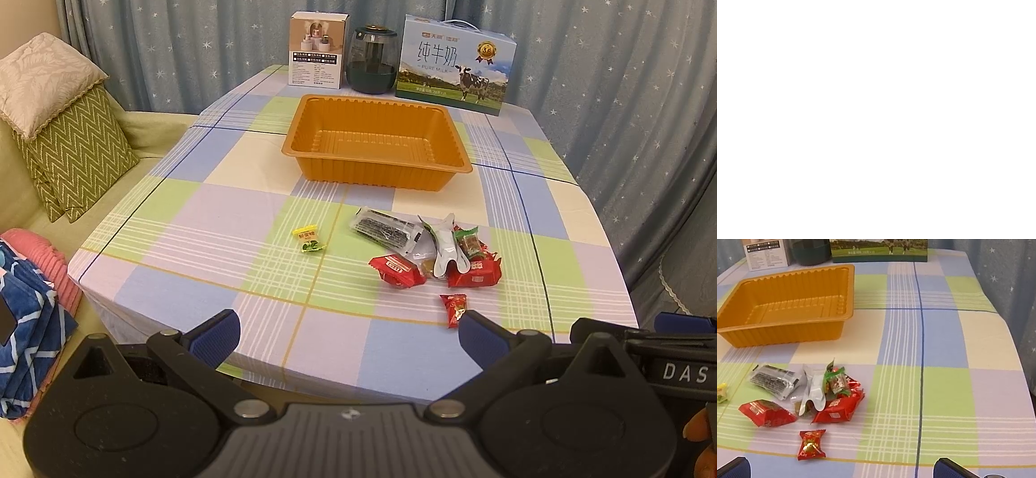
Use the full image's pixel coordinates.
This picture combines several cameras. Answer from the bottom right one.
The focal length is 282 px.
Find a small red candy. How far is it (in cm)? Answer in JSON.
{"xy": [811, 444], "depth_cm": 32.7}
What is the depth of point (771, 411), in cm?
34.6
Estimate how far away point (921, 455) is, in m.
0.32
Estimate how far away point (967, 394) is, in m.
0.37
